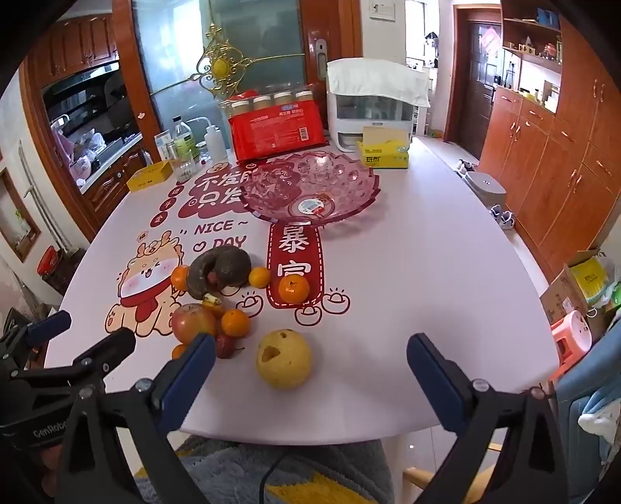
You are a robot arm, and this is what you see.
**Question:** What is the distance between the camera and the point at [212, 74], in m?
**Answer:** 0.571 m.

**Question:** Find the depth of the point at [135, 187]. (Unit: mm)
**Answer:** 678 mm.

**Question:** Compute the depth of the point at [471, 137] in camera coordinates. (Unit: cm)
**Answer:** 220.6 cm.

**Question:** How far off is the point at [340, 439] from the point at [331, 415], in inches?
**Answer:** 1.4 in.

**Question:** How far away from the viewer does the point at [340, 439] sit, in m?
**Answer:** 0.228 m.

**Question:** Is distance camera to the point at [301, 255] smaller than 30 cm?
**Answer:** No.

